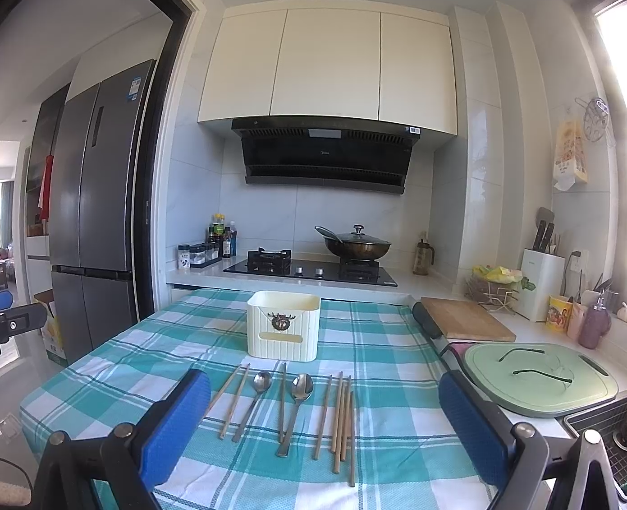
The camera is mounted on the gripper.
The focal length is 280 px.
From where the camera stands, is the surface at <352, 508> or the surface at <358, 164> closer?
surface at <352, 508>

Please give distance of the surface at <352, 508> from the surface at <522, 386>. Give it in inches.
13.9

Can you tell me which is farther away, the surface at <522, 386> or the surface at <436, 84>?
surface at <436, 84>

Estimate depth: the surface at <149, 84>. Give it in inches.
36.3

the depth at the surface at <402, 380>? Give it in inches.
20.2

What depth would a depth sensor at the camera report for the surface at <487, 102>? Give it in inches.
37.0

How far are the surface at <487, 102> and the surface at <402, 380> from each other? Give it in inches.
48.1

